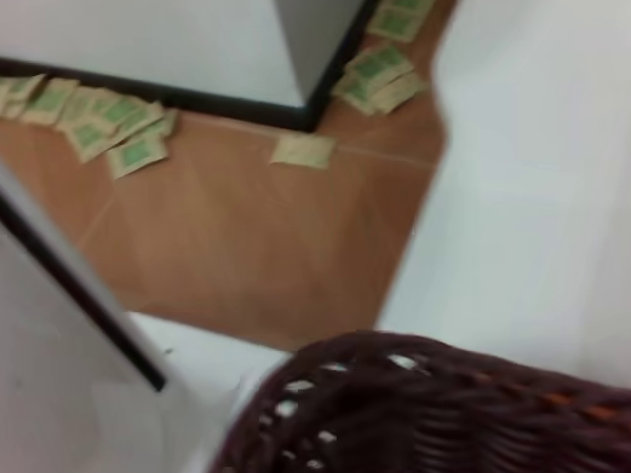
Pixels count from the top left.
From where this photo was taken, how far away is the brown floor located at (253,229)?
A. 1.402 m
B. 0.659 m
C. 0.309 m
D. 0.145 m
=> A
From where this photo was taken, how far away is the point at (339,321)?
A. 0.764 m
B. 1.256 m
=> B
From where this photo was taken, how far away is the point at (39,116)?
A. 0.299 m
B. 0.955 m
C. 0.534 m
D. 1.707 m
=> D
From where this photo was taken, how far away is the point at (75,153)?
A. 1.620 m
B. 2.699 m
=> A
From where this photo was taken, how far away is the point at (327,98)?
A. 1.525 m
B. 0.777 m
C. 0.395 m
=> A
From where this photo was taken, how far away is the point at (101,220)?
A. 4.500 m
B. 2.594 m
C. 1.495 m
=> C
